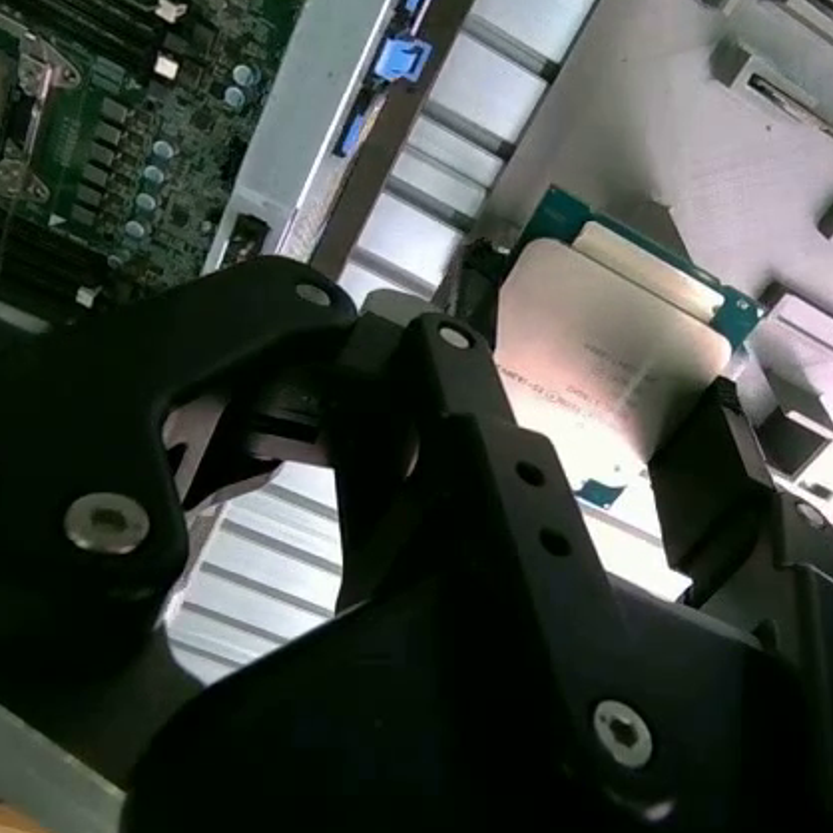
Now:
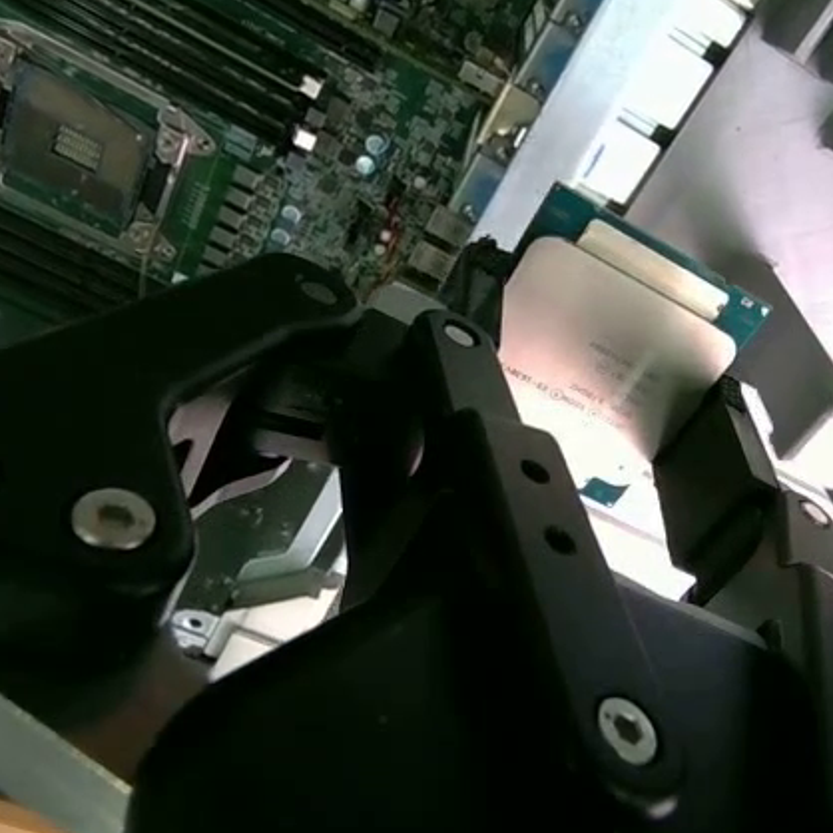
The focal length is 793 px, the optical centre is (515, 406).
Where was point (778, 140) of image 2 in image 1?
[666, 73]
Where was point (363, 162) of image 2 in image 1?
[232, 93]
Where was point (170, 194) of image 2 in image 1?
[37, 129]
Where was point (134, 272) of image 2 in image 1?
[5, 212]
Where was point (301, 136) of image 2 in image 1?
[162, 63]
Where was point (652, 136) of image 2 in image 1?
[540, 72]
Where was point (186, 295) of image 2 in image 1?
on the gripper
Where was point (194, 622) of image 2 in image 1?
hidden
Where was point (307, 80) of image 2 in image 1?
[163, 3]
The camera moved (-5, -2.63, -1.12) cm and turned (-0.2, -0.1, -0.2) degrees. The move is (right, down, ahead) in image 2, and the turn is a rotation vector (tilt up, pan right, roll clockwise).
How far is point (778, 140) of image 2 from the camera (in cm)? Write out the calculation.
Same point in image 1: (666, 73)
Lens distortion: small
With the camera's turn undone = (666, 73) rotated by (0.2, 0.1, 0.2) degrees = (669, 70)
Disparity in x = 669 - 778 = -109 px
Pixels from centre = 669 - 515 = 154 px
Depth = (focal length × move right - pixels from centre × move ahead) / disparity = (793 × (-5) - 154 × (-1.12)) / (-109) = (-3965 - (-172.48)) / (-109) = -3792.52 / (-109) = 34.8 cm
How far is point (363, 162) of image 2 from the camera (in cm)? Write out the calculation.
Same point in image 1: (232, 93)
Lens distortion: small
With the camera's turn undone = (232, 93) rotated by (0.2, 0.1, 0.2) degrees = (234, 89)
Disparity in x = 234 - 363 = -129 px
Pixels from centre = 234 - 515 = -281 px
Depth = (focal length × move right - pixels from centre × move ahead) / disparity = (793 × (-5) - (-281) × (-1.12)) / (-129) = (-3965 - 314.72) / (-129) = -4279.72 / (-129) = 33.2 cm
